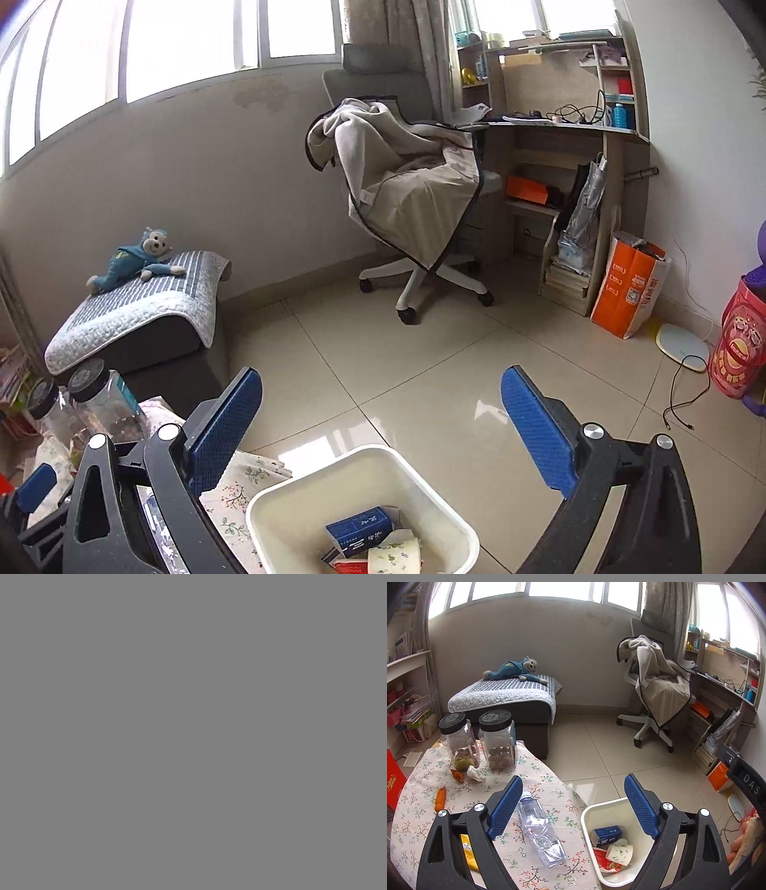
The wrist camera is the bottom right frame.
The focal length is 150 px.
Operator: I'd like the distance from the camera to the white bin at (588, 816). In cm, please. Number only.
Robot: 33.5
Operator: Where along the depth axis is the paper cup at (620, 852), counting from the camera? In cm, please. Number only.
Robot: 35.6
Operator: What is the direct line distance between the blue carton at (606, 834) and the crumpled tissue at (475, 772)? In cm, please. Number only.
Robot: 45.5
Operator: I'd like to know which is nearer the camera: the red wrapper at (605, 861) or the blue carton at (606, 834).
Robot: red wrapper
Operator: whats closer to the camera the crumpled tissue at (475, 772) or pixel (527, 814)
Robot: pixel (527, 814)
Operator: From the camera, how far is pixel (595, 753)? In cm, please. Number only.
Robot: 93.0
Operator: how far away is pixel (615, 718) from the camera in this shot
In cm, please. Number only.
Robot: 139.5
